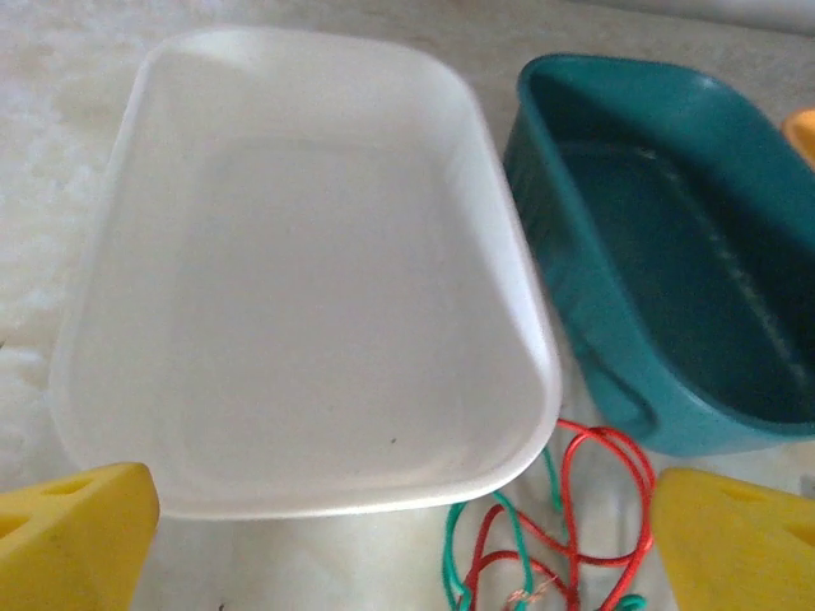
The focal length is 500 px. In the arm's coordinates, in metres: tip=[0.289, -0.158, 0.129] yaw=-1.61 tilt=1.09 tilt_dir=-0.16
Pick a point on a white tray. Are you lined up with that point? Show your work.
White tray: at (307, 331)
Spot straight below the gripper: (333, 578)
Offset right in the image ~ -0.021 m
Offset up in the image ~ 0.105 m
Image right, in the arm's axes = (cos(yaw), sin(yaw)) = (cos(-1.61), sin(-1.61)) = (-0.039, -0.999)
Image up, in the arm's axes = (-sin(yaw), cos(yaw)) = (0.999, -0.039)
Move = offset right * image right + offset up * image up = -0.021 * (-0.039, -0.999) + 0.105 * (0.999, -0.039) = (0.106, 0.017) m
New position = tip + move = (0.289, -0.158) + (0.106, 0.017) = (0.395, -0.141) m
Length of the move = sqrt(0.106**2 + 0.017**2) = 0.107 m
Lined up (within 0.02 m)? 0.107 >= 0.02, so no
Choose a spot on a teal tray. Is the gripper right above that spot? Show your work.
Teal tray: at (666, 203)
Spot straight below the gripper: (333, 578)
Offset right in the image ~ 0.209 m
Offset up in the image ~ 0.234 m
Image right, in the arm's axes = (cos(yaw), sin(yaw)) = (cos(-1.61), sin(-1.61)) = (-0.039, -0.999)
Image up, in the arm's axes = (-sin(yaw), cos(yaw)) = (0.999, -0.039)
Move = offset right * image right + offset up * image up = 0.209 * (-0.039, -0.999) + 0.234 * (0.999, -0.039) = (0.226, -0.218) m
New position = tip + move = (0.289, -0.158) + (0.226, -0.218) = (0.515, -0.376) m
Length of the move = sqrt(0.226**2 + (-0.218)**2) = 0.314 m
Lined up (within 0.02 m)? 0.314 >= 0.02, so no
